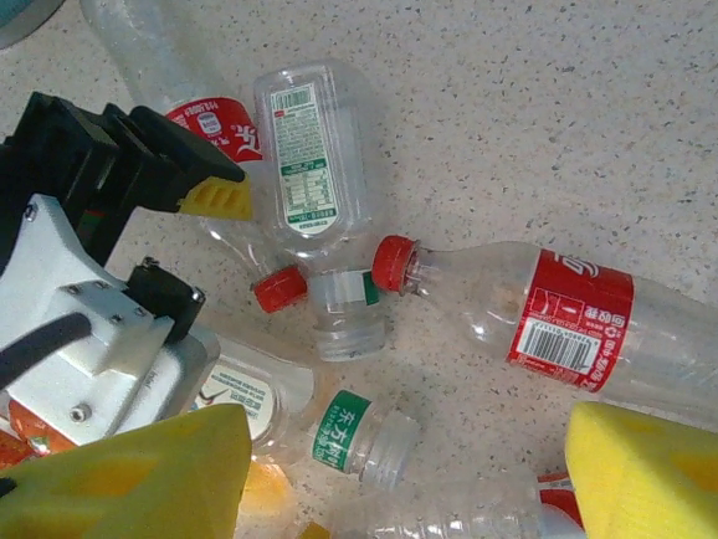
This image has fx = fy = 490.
left or right to line up w/ the red-labelled plastic bottle at x=605, y=330?
Right.
Determine if the end effector, advanced 0.2 meters along its pointing direction, would still be short of the red-labelled plastic bottle at x=605, y=330. Write 1 for yes and 0 for no.
0
